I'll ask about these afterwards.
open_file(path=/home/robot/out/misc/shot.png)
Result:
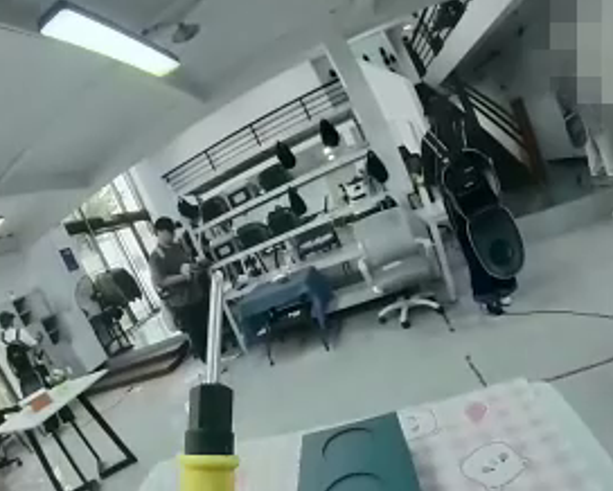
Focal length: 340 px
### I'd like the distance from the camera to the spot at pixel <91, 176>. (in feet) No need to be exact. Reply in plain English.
The distance between the lens and the spot at pixel <91, 176> is 12 ft.

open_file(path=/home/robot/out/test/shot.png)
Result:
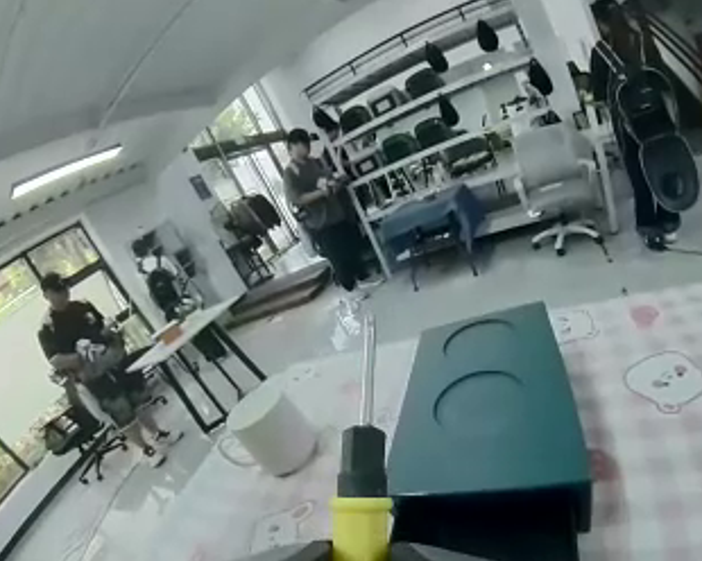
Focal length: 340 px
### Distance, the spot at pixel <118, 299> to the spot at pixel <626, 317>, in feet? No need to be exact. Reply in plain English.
Straight-line distance, the spot at pixel <118, 299> to the spot at pixel <626, 317>: 19 ft.

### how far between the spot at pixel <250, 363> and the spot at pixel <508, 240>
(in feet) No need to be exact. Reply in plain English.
The vector from the spot at pixel <250, 363> to the spot at pixel <508, 240> has a length of 8 ft.

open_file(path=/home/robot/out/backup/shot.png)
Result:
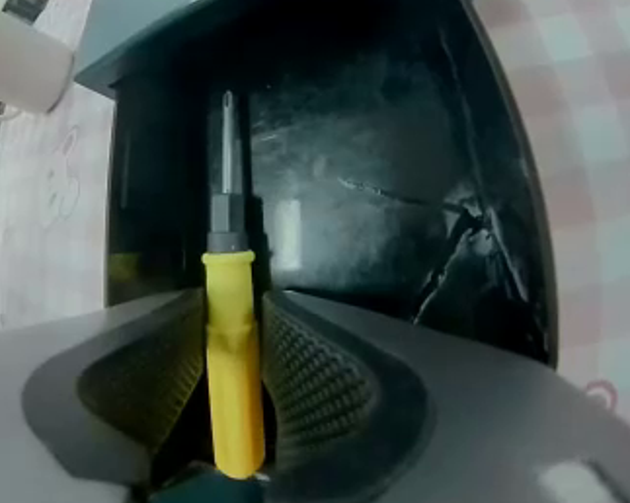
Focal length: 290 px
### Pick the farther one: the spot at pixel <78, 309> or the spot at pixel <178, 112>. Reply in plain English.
Ranking the spot at pixel <78, 309> and the spot at pixel <178, 112> by depth, the farther comes out as the spot at pixel <78, 309>.

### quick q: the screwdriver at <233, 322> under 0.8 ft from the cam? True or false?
true

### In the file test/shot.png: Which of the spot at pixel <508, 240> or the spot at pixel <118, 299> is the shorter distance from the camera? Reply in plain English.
Between the spot at pixel <118, 299> and the spot at pixel <508, 240>, the nearer to the camera turns out to be the spot at pixel <508, 240>.

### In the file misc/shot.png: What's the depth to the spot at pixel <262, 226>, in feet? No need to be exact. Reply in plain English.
The distance from the camera to the spot at pixel <262, 226> is 11 ft.

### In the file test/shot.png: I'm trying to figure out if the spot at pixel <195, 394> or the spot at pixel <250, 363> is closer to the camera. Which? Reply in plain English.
Between the spot at pixel <195, 394> and the spot at pixel <250, 363>, the one that comes first in depth is the spot at pixel <250, 363>.

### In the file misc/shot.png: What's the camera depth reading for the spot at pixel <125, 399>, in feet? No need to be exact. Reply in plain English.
From where the picture was taken, the spot at pixel <125, 399> is about 11 ft away.

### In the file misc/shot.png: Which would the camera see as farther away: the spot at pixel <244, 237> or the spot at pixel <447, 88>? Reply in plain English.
As for the spot at pixel <244, 237> and the spot at pixel <447, 88>, the farther away is the spot at pixel <447, 88>.

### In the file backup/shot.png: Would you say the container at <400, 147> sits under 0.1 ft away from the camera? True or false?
false

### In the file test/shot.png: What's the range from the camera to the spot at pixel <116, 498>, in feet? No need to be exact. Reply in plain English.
Measured from the camera, the spot at pixel <116, 498> is 7 ft away.

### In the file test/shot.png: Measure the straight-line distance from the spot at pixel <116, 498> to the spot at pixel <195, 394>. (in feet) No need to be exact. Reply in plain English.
The actual distance between the spot at pixel <116, 498> and the spot at pixel <195, 394> is close to 4 ft.

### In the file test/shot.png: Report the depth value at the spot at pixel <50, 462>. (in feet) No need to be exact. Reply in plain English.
The range from the camera to the spot at pixel <50, 462> is 10 ft.

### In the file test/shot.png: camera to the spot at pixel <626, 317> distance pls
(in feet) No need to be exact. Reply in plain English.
Relative to the camera, the spot at pixel <626, 317> sits at a depth of 1 ft.

